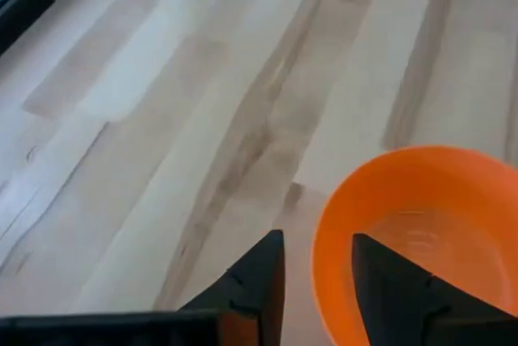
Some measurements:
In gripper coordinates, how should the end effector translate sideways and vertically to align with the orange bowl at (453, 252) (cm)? Right: 8.0 centimeters, then down: 4.1 centimeters.
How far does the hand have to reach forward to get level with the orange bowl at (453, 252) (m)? Roughly 0.065 meters.
